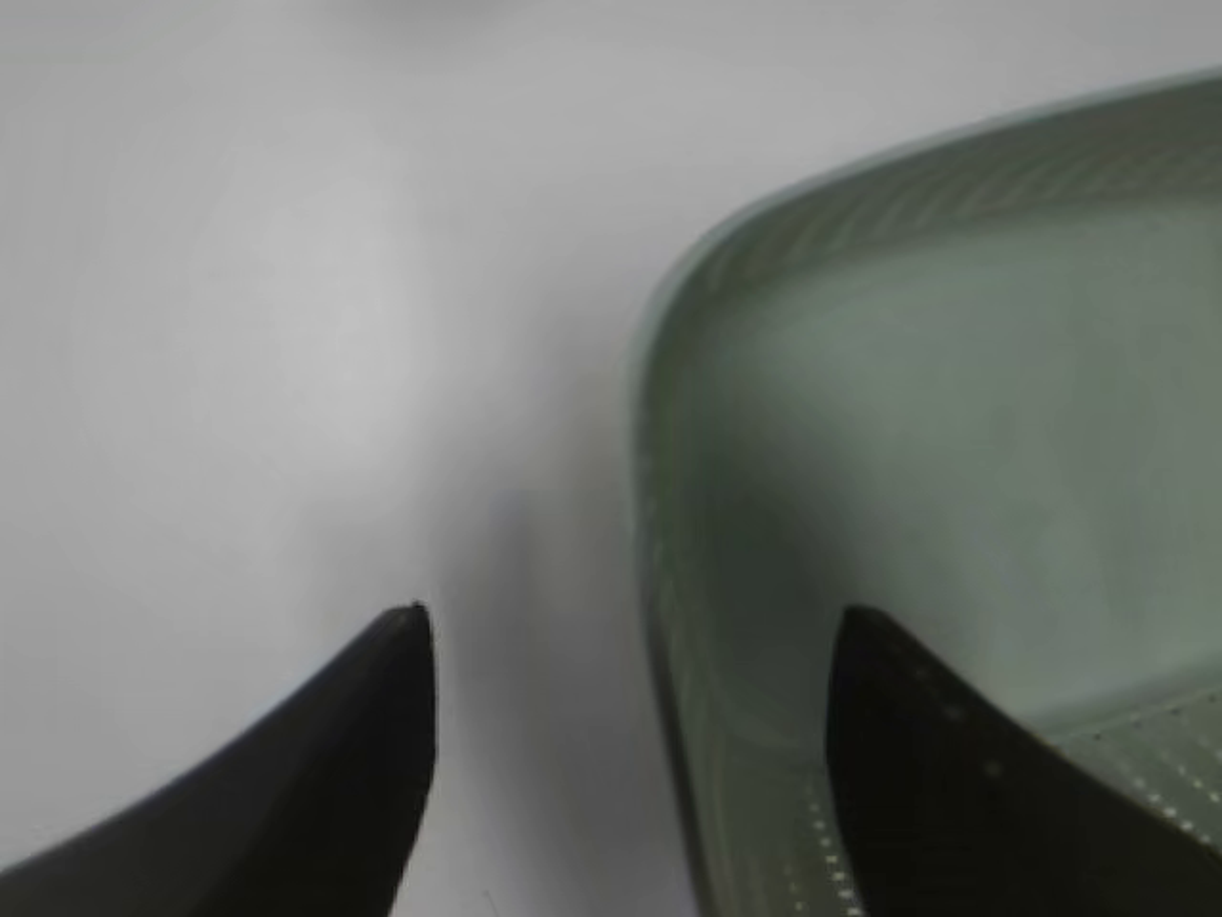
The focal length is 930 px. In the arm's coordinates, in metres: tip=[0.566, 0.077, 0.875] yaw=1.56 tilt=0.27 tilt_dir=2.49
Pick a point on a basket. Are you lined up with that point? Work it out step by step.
Basket: at (955, 381)
Where the gripper would land: (555, 508)
Offset right in the picture ~ 0.097 m
Offset up in the picture ~ 0.030 m
Picture right, in the arm's axes = (cos(yaw), sin(yaw)) = (cos(1.56), sin(1.56)) = (0.011, 1.000)
Picture up, in the arm's axes = (-sin(yaw), cos(yaw)) = (-1.000, 0.011)
Move = offset right * picture right + offset up * picture up = 0.097 * (0.011, 1.000) + 0.030 * (-1.000, 0.011) = (-0.029, 0.097) m
Goal = tip + move = (0.566, 0.077) + (-0.029, 0.097) = (0.537, 0.174) m
Length of the move = sqrt((-0.029)**2 + 0.097**2) = 0.101 m
Lined up (within 0.02 m)? 0.101 >= 0.02, so no
